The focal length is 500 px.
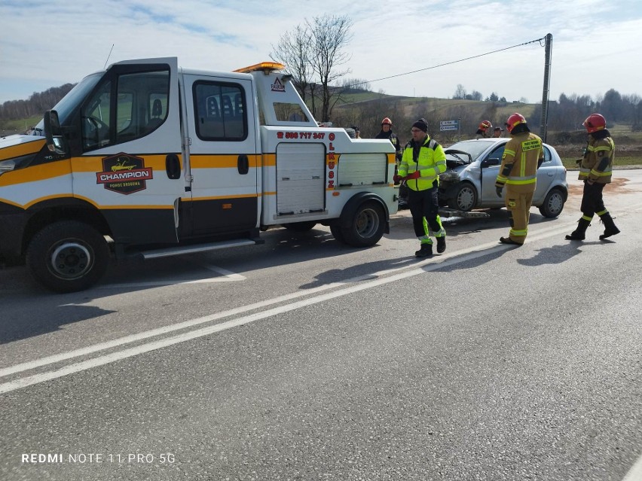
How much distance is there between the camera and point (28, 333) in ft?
14.1

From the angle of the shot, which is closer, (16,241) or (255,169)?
(16,241)

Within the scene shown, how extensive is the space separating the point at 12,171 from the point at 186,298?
217 cm

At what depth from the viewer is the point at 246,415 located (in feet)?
10.0

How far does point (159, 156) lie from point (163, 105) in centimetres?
60

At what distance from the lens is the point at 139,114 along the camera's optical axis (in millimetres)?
5664

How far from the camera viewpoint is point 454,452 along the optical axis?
2725 millimetres

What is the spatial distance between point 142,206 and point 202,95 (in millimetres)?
1521

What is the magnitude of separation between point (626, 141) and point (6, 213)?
7727 centimetres

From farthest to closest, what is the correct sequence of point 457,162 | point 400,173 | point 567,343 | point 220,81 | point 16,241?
point 457,162 > point 400,173 > point 220,81 > point 16,241 > point 567,343

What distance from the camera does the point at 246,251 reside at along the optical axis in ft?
25.3

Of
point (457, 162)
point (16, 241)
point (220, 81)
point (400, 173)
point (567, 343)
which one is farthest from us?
point (457, 162)

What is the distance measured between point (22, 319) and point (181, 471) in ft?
9.81

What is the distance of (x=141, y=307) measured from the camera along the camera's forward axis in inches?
197

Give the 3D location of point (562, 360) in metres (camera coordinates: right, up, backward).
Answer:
(1.88, -0.94, -3.88)

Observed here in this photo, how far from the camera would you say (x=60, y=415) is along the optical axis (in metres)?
3.02

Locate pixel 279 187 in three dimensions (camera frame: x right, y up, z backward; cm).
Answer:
(-58, 73, -686)

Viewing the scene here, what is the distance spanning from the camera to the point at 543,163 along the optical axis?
10.9m

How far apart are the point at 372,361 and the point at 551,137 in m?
72.6

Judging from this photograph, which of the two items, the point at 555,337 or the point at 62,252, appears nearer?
the point at 555,337

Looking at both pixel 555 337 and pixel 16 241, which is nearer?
pixel 555 337

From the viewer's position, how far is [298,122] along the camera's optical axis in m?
7.27

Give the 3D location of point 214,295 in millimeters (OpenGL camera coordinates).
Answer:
(-1157, -597, -5398)
